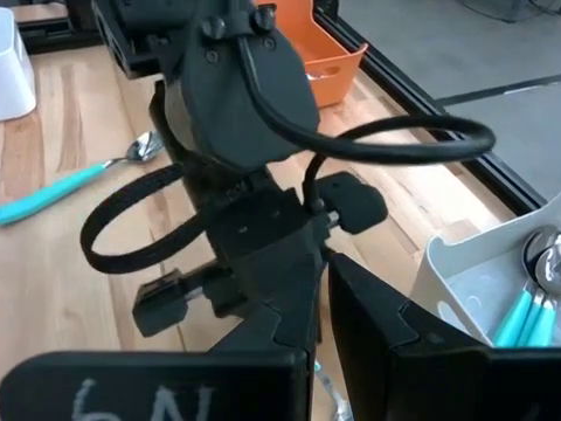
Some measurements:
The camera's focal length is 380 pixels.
**Estimate depth: the spot at pixel (403, 202). Answer in centimeters. Number only.**
40.3

**I'm checking: the spot at pixel (553, 236) further than 20 cm from the camera? Answer yes or no.**
Yes.

**I want the one farther from the camera, the spot at pixel (28, 280) or the spot at pixel (15, 146).**
spot at pixel (15, 146)

